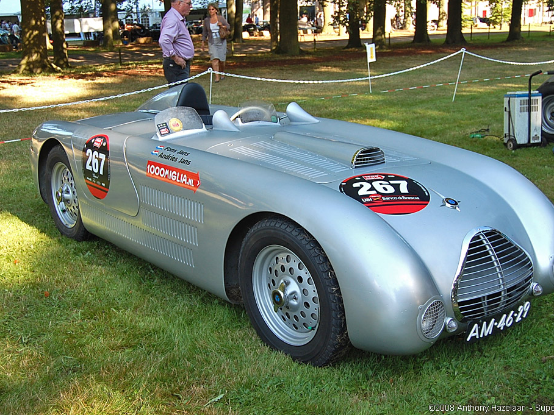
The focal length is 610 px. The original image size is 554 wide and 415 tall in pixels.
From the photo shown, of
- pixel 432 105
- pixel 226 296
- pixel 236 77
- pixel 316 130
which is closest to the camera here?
pixel 226 296

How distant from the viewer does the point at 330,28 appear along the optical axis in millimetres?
54534

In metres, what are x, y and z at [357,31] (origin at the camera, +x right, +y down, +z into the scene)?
(3.95, -8.68, 29.82)

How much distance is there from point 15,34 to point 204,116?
44033 mm

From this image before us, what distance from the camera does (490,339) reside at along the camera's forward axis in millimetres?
3200

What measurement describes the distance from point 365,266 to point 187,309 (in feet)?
4.59

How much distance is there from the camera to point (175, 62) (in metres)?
8.34

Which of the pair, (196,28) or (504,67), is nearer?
(504,67)

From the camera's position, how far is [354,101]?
12.6 m

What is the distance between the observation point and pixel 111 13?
112ft

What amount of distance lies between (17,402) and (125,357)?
55cm

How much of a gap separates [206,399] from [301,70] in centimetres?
1823

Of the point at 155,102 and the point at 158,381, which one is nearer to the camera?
the point at 158,381

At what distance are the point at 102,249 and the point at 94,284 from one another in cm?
69

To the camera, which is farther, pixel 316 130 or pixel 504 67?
pixel 504 67

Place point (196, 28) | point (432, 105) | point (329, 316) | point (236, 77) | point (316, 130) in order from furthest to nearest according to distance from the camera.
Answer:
1. point (196, 28)
2. point (236, 77)
3. point (432, 105)
4. point (316, 130)
5. point (329, 316)

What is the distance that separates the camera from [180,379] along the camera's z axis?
2866 mm

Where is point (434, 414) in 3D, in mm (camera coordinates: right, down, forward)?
(678, 895, 2613)

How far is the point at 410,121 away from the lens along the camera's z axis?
9901mm

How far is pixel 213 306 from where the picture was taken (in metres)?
3.67

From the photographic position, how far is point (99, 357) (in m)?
3.08

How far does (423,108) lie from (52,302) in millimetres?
9016

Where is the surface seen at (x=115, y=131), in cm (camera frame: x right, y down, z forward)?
(-115, -54, 432)
